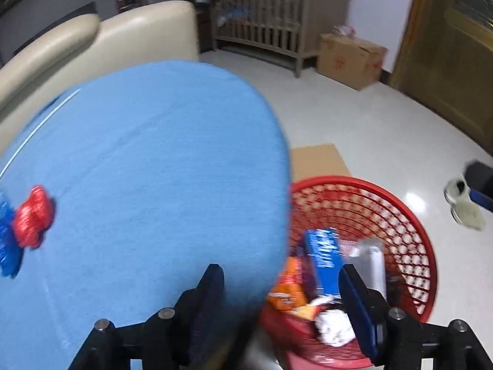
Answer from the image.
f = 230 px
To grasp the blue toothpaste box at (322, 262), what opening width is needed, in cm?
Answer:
4.9 cm
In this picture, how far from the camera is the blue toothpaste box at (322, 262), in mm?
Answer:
264 mm
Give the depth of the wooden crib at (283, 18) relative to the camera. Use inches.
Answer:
53.4 in
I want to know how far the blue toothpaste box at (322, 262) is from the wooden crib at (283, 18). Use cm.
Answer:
190.4 cm
